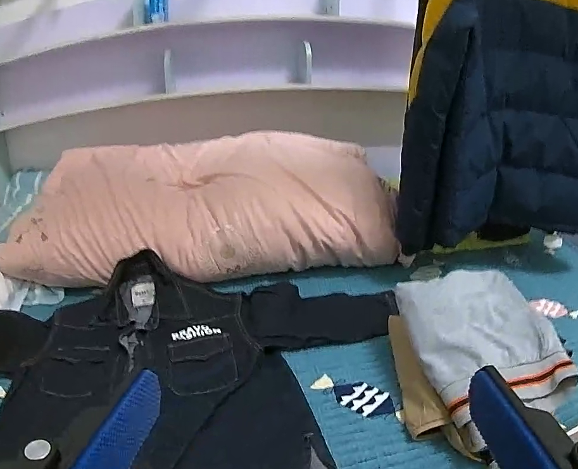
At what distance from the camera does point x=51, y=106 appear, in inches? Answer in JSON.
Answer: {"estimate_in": 45.3}
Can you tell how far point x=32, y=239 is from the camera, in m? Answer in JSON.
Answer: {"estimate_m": 0.740}
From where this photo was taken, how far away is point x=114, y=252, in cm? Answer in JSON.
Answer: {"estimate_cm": 76.8}
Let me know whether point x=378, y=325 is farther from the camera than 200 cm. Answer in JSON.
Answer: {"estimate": false}
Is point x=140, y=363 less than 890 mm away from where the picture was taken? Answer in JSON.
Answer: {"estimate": true}
